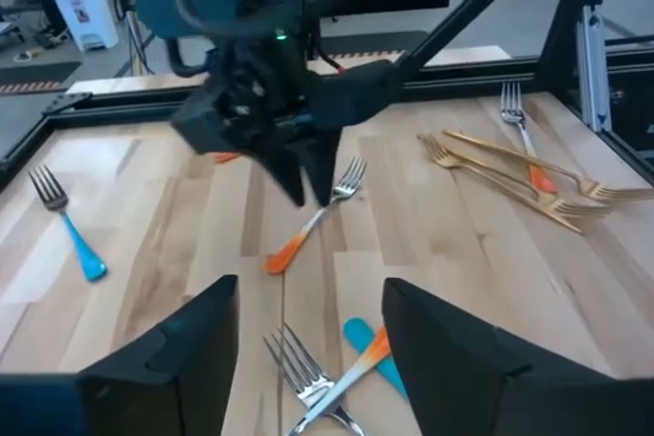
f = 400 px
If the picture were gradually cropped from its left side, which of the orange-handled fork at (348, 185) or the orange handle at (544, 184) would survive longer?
the orange handle
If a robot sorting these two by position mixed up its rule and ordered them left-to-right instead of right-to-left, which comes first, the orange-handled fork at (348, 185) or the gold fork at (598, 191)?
the orange-handled fork
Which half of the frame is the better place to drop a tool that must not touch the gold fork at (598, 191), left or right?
left
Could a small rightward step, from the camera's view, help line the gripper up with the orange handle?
yes
